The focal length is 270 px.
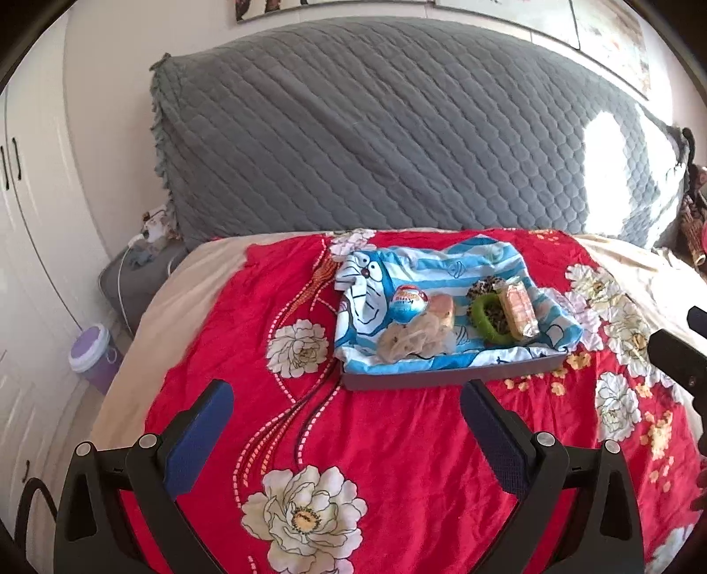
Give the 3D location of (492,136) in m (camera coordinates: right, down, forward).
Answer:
(0.360, -0.411, 0.526)

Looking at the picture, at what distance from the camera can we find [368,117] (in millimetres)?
534

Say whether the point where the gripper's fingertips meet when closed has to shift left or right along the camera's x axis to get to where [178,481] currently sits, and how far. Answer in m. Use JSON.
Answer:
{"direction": "left", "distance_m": 0.051}

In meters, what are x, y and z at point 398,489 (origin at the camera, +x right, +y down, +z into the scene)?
(0.049, 0.193, 0.224)

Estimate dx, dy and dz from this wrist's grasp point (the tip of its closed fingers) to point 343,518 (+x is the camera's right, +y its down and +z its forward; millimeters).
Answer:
(-6, 181, 73)

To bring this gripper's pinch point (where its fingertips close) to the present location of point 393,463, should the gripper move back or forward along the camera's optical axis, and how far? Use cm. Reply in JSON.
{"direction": "forward", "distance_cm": 11.7}

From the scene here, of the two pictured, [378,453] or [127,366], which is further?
[127,366]

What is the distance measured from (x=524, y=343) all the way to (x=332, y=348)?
272 mm

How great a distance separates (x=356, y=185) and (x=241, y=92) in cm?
38.8

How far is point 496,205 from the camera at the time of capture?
2.047 feet

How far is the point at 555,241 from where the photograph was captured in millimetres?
507

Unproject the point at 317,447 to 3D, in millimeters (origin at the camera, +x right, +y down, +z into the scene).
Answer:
(-35, 164, 269)

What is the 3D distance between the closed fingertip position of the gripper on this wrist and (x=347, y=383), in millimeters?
200

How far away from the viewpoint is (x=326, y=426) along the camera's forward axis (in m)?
0.288

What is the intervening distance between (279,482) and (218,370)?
0.177m

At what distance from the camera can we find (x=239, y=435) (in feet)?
0.885

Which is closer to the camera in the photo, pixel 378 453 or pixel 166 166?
pixel 378 453

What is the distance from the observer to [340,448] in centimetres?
26.7

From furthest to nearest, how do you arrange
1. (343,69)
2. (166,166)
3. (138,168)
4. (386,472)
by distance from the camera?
(138,168)
(166,166)
(343,69)
(386,472)

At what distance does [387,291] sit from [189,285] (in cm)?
42.0

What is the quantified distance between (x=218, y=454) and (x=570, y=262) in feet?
2.295

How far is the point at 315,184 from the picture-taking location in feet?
2.050

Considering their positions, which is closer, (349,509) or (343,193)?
(349,509)

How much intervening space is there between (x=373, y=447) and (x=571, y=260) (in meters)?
0.549

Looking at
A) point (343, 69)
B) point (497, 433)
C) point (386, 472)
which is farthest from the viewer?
point (343, 69)

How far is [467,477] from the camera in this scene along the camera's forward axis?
0.718 feet

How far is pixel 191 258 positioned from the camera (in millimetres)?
622
